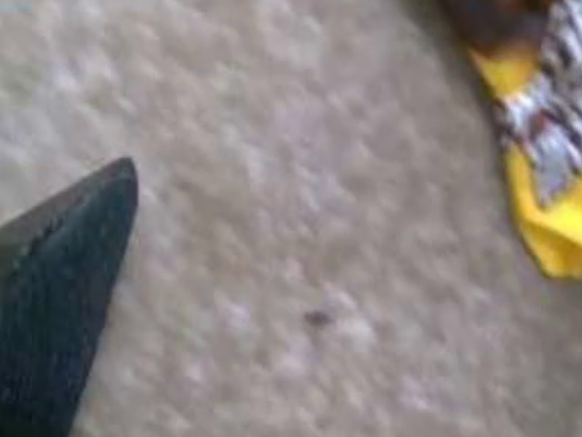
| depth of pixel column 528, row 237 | 18 cm. |
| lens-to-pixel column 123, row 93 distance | 15 cm. |
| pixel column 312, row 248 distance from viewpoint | 16 cm. |
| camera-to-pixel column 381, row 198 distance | 17 cm. |
